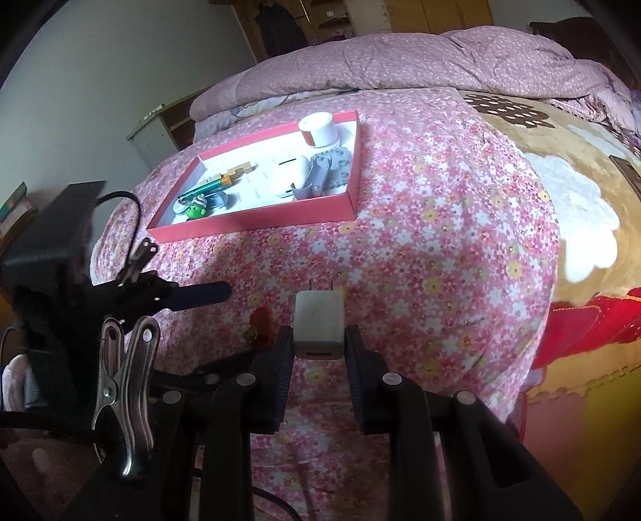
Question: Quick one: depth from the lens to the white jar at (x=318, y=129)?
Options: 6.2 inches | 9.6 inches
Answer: 9.6 inches

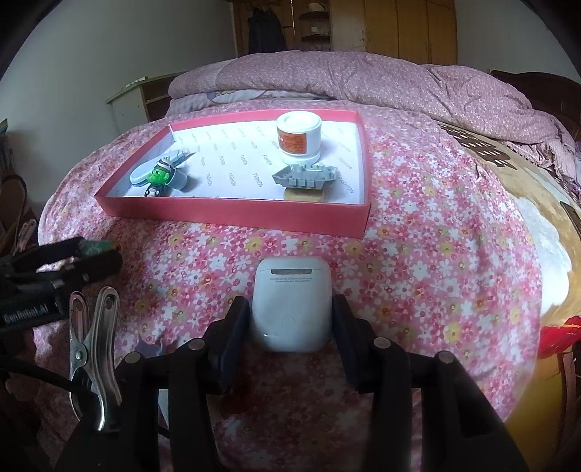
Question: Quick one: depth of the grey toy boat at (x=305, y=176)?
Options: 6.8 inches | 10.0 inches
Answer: 6.8 inches

